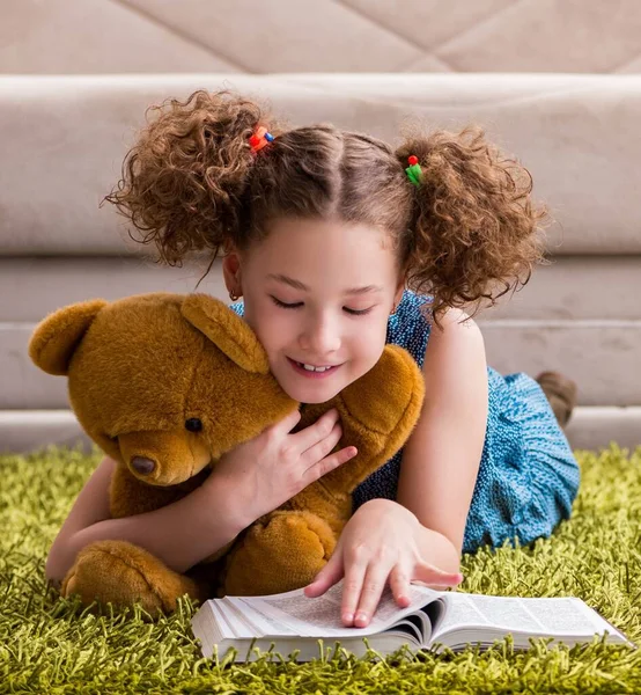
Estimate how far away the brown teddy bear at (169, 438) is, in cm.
167.1
